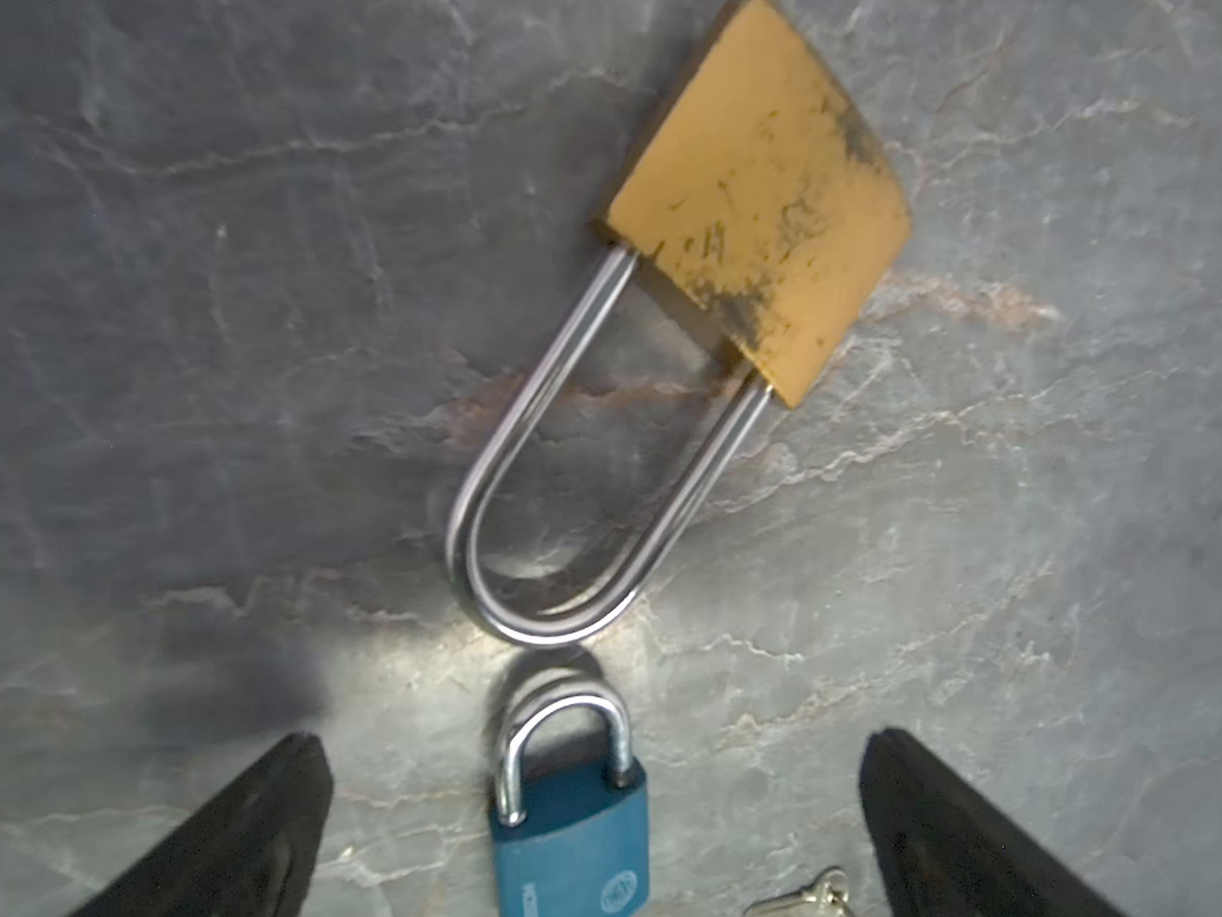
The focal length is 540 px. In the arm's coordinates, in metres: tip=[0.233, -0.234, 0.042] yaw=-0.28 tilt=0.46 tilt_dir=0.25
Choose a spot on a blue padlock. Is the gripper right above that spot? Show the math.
Blue padlock: pixel (568, 861)
Going straight down, the gripper lands at: (525, 670)
Offset right in the picture ≈ 0.005 m
Offset up in the picture ≈ -0.038 m
Picture right, in the arm's axes = (cos(yaw), sin(yaw)) = (cos(-0.28), sin(-0.28)) = (0.961, -0.276)
Picture up, in the arm's axes = (-sin(yaw), cos(yaw)) = (0.276, 0.961)
Move = offset right * picture right + offset up * picture up = 0.005 * (0.961, -0.276) + (-0.038) * (0.276, 0.961) = (-0.006, -0.038) m
Goal = tip + move = (0.233, -0.234) + (-0.006, -0.038) = (0.227, -0.272) m
Length of the move = sqrt((-0.006)^2 + (-0.038)^2) = 0.038 m
Lined up (within 0.02 m)? 0.038 >= 0.02, so no
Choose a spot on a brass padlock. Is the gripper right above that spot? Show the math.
Brass padlock: pixel (757, 198)
Going straight down, the gripper lands at: (525, 670)
Offset right in the picture ≈ 0.040 m
Offset up in the picture ≈ 0.090 m
Picture right, in the arm's axes = (cos(yaw), sin(yaw)) = (cos(-0.28), sin(-0.28)) = (0.961, -0.276)
Picture up, in the arm's axes = (-sin(yaw), cos(yaw)) = (0.276, 0.961)
Move = offset right * picture right + offset up * picture up = 0.040 * (0.961, -0.276) + 0.090 * (0.276, 0.961) = (0.063, 0.075) m
Goal = tip + move = (0.233, -0.234) + (0.063, 0.075) = (0.296, -0.159) m
Length of the move = sqrt(0.063^2 + 0.075^2) = 0.098 m
Lined up (within 0.02 m)? 0.098 >= 0.02, so no
